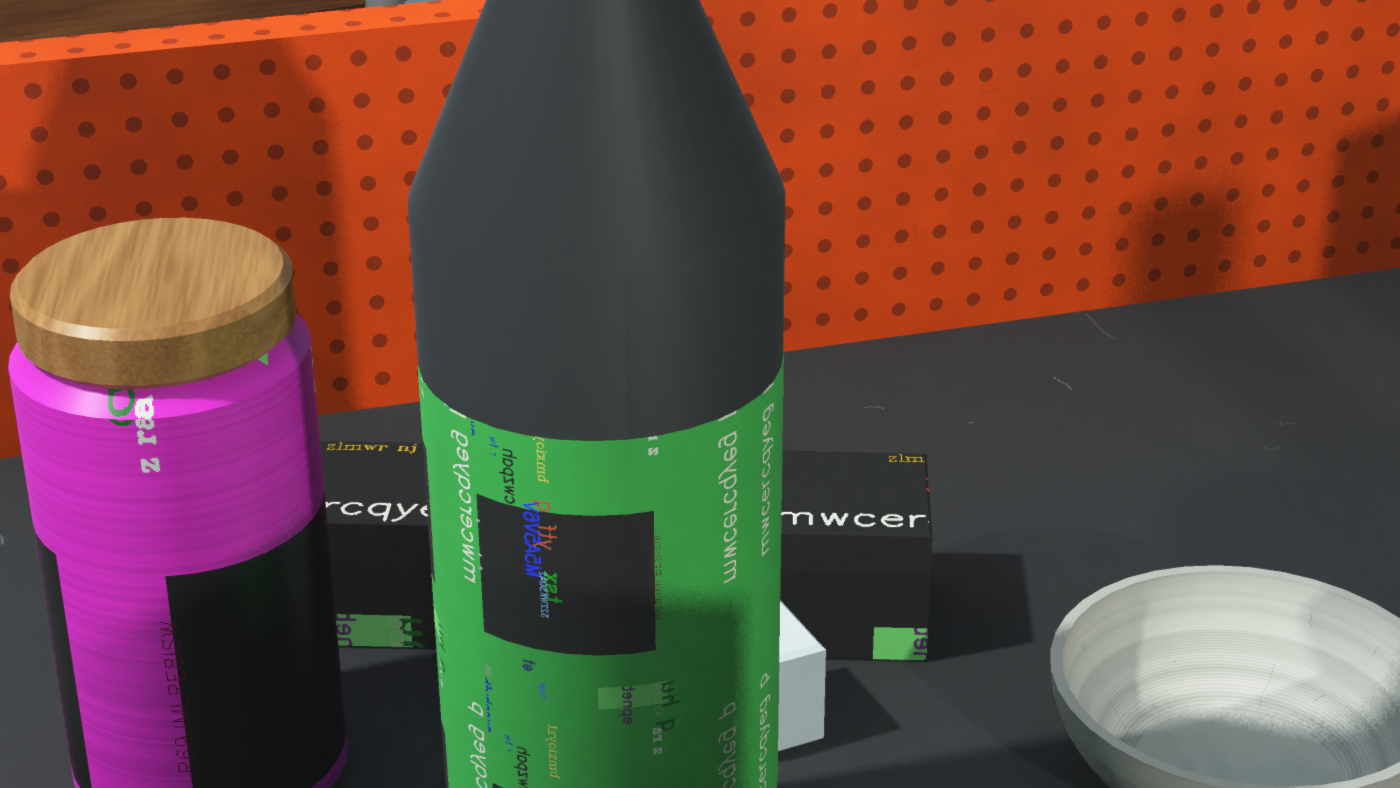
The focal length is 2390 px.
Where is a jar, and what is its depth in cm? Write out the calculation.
Pixel: (179, 507)
Endpoints: (33, 521), (324, 495)
Span in the image = sqrt((324 - 33)**2 + (521 - 495)**2) = 292 px
Actual span ~ 6.7 cm
Depth = focal length * actual span / span in the image = 2390 * 6.7 / 292 = 54.8 cm
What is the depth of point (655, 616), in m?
0.486
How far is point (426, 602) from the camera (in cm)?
66.0
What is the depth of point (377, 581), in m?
0.657
